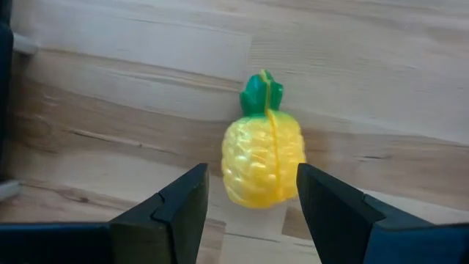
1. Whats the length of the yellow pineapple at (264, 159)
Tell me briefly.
From one end to the other, the yellow pineapple at (264, 159) is roughly 3.1 inches.
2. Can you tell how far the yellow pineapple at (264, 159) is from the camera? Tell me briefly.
The depth of the yellow pineapple at (264, 159) is 4.8 inches.
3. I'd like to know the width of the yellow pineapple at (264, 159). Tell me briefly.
For the yellow pineapple at (264, 159), the width is 1.8 inches.
